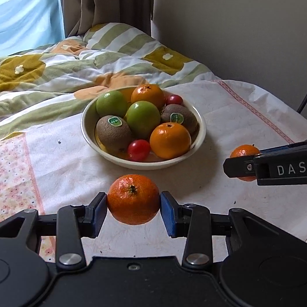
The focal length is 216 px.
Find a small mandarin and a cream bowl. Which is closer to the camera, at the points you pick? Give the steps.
Small mandarin: pixel (133, 198), depth: about 13.9 cm
Cream bowl: pixel (199, 132), depth: about 33.1 cm
Depths: 13.9 < 33.1
Closer to the camera: small mandarin
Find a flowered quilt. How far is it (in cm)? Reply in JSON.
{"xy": [7, 85], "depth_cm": 79.2}
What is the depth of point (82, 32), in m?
1.20
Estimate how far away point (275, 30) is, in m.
0.68
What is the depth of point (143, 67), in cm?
87.2
